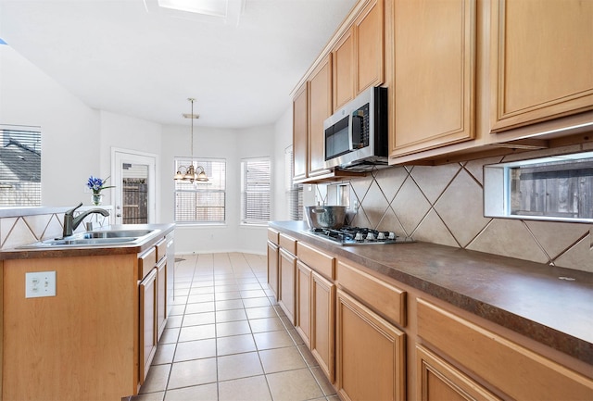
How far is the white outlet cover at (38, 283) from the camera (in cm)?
152.7
